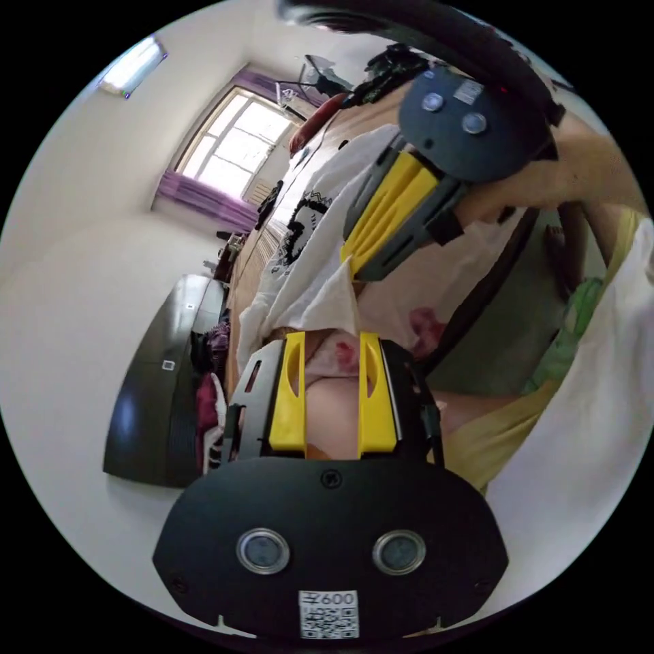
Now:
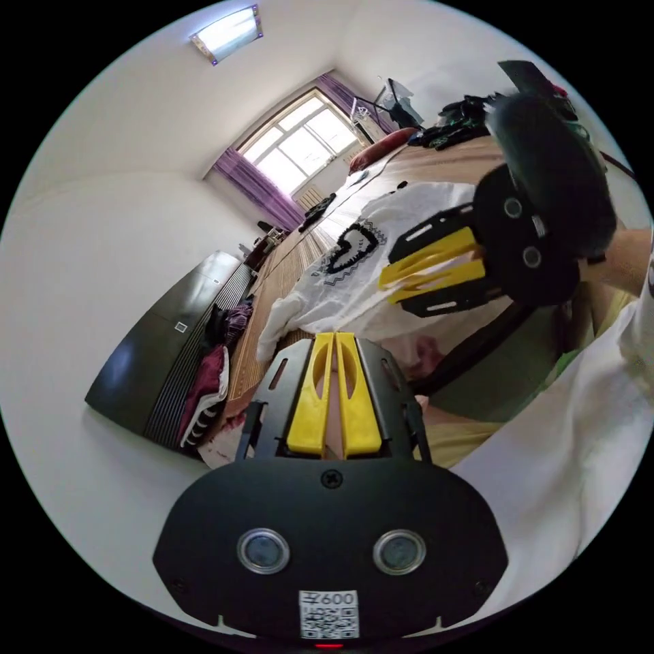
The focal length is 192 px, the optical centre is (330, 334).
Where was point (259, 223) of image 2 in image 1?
[217, 234]
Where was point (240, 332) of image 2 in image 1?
[225, 352]
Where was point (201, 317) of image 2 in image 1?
[186, 347]
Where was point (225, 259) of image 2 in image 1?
[194, 281]
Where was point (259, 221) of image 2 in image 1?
[217, 232]
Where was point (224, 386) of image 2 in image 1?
[223, 416]
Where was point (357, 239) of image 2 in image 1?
[309, 216]
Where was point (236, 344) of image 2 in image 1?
[224, 366]
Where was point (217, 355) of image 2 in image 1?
[208, 385]
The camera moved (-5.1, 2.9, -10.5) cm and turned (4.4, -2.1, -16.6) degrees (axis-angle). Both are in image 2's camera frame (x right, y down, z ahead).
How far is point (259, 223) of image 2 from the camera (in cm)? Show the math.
In image 1: (217, 234)
Lens distortion: too large to triangulate
Estimated depth ≈ 617.8 cm
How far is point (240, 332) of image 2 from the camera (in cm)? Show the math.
In image 1: (225, 352)
Lens distortion: too large to triangulate
Estimated depth ≈ 164.4 cm
